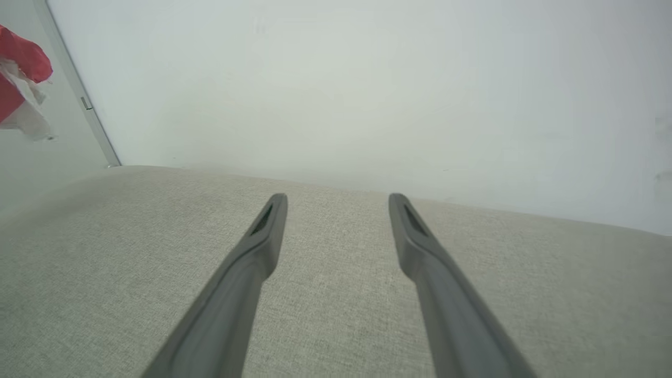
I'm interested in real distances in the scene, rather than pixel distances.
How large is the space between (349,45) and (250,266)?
500mm

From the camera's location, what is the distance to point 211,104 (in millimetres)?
642

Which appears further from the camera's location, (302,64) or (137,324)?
(302,64)

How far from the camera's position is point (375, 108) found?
51.8 cm

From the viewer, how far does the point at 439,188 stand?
55.4 centimetres

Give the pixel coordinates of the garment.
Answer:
(21,58)

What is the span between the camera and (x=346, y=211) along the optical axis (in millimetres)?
364

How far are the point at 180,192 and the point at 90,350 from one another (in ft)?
0.882

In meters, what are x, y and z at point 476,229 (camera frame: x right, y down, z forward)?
(0.181, 0.056, 0.324)

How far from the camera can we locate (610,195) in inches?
17.81

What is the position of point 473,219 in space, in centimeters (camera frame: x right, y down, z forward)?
(18.9, 4.6, 34.5)

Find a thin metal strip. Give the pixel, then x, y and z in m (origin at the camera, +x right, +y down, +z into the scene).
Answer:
(79,89), at (-0.791, -0.296, 0.755)

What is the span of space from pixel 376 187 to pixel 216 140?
1.461ft

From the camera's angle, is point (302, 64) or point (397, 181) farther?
point (397, 181)

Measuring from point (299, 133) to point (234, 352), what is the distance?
565 millimetres

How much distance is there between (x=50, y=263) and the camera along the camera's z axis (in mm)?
285

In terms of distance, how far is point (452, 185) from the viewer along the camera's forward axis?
54.1 cm

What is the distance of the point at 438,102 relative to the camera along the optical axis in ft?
1.566

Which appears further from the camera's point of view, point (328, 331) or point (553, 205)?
point (553, 205)
